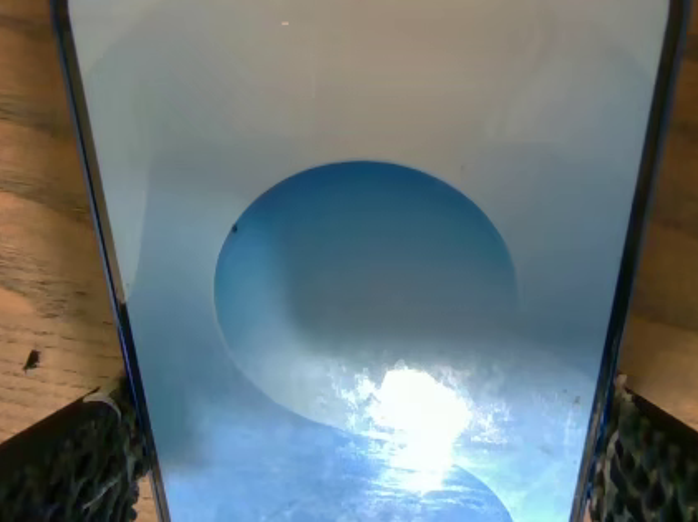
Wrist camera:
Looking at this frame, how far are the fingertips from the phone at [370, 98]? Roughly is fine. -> That's about 2 inches.
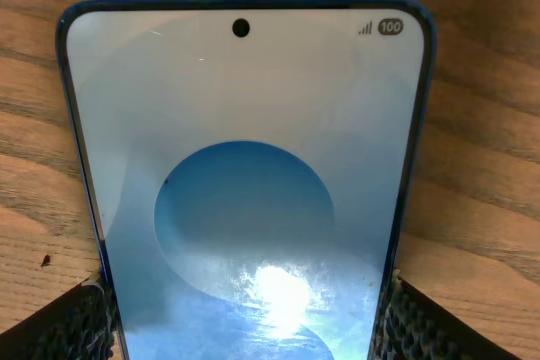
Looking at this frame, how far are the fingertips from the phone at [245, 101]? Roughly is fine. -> That's about 2 inches.
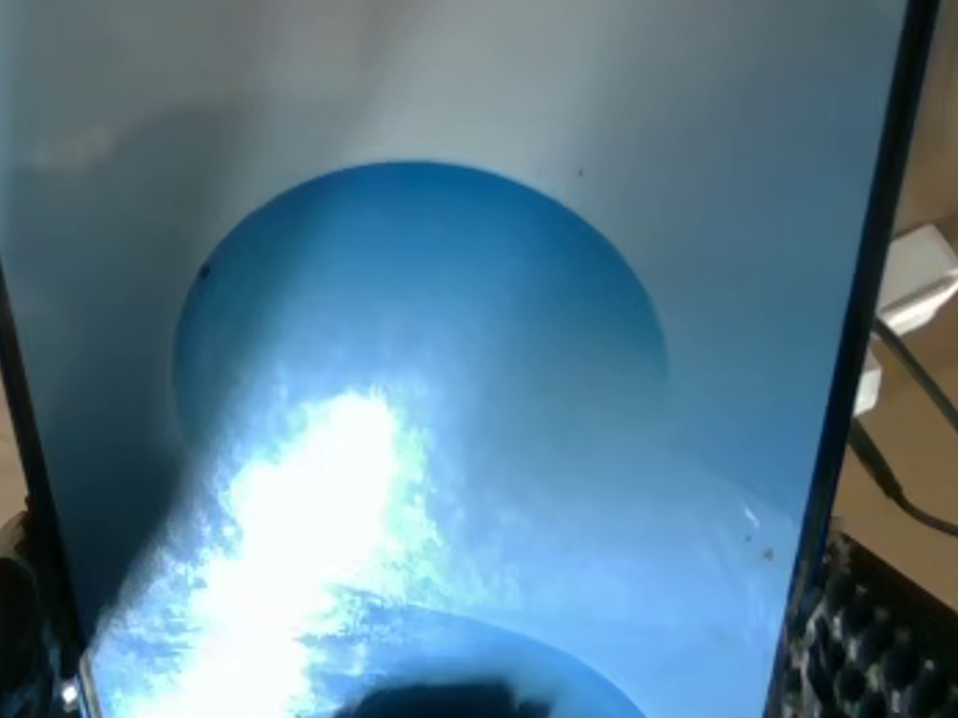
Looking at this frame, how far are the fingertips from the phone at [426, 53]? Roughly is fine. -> That's about 2 inches.
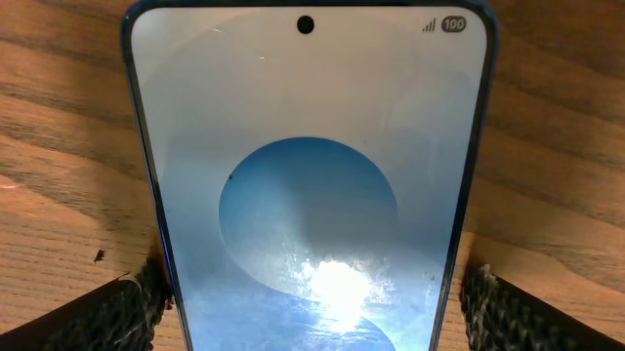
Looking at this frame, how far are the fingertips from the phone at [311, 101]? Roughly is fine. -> That's about 2 inches.
